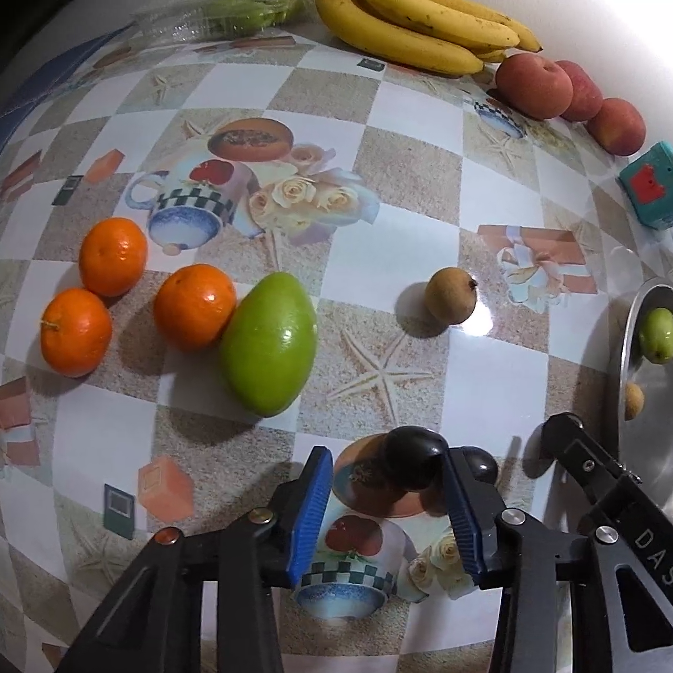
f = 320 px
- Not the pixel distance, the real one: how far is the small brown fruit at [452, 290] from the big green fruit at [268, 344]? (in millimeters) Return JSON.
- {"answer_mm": 80}
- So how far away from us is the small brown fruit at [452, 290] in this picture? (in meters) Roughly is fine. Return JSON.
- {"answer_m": 0.14}
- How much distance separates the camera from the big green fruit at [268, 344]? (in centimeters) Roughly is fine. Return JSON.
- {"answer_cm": 10}
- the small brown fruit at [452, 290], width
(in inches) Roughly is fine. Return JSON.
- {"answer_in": 1}
